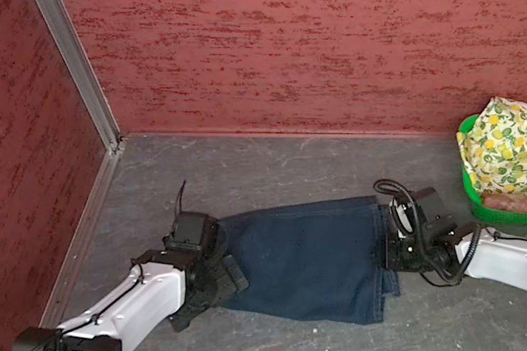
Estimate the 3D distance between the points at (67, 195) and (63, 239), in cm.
9.2
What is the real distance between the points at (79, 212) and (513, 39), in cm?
101.5
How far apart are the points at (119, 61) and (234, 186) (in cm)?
36.4
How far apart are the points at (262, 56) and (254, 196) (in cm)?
30.4
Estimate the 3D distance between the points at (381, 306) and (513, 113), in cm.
53.0
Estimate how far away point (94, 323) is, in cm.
49.7
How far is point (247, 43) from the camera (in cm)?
106.6
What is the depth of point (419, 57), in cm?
109.0
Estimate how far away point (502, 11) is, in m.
1.01
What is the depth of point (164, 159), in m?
1.20
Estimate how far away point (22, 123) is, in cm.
92.5
